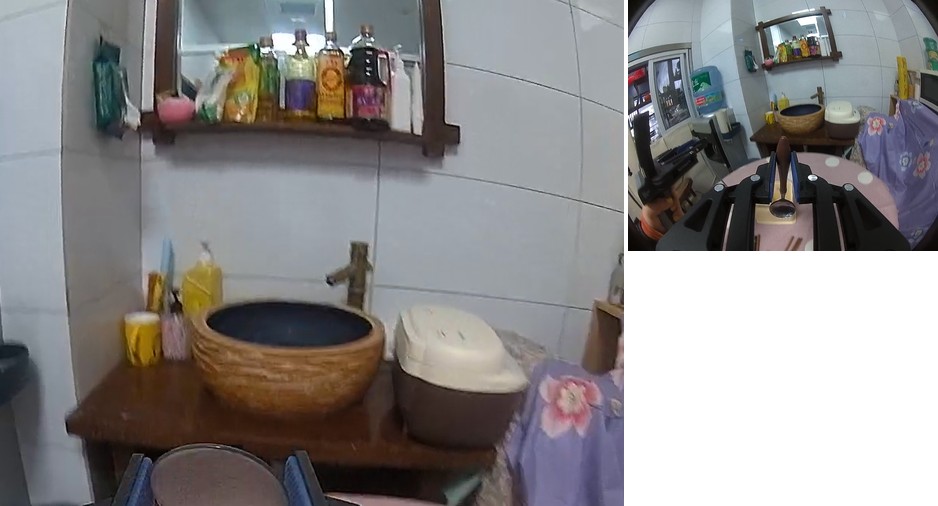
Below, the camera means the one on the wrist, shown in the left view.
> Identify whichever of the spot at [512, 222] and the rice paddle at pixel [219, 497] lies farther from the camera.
the spot at [512, 222]
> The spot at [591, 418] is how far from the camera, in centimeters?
~69 cm
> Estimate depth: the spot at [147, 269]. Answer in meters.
~1.13 m
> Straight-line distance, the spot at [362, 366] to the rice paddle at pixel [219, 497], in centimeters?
~71 cm
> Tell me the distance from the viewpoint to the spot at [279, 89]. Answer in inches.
~40 in
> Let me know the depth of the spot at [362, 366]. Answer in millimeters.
~792 mm
